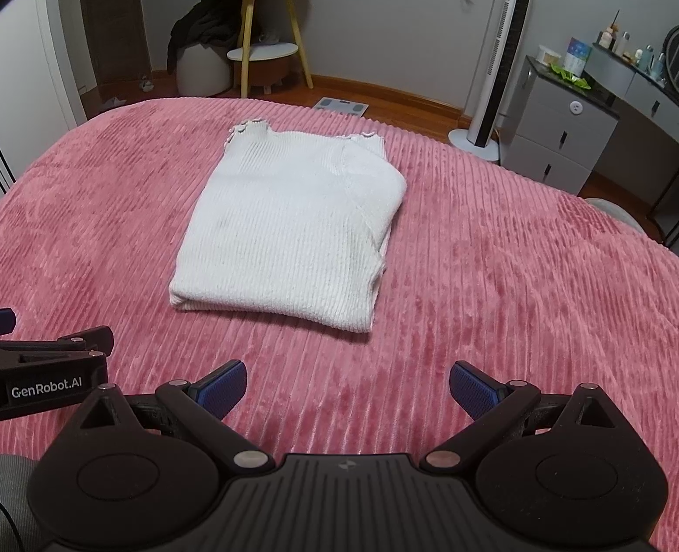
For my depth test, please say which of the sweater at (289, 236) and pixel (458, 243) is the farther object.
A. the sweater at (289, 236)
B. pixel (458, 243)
B

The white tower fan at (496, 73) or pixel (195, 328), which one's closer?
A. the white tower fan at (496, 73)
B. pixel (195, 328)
B

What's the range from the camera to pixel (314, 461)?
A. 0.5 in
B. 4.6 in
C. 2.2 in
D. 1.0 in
C

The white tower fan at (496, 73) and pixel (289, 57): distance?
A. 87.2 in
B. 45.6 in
B

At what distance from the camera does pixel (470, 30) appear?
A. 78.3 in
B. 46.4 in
B

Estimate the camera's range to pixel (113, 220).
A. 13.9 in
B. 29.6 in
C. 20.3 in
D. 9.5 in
A

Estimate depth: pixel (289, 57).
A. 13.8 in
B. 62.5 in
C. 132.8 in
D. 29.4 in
B

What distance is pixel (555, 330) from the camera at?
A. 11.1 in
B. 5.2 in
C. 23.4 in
A

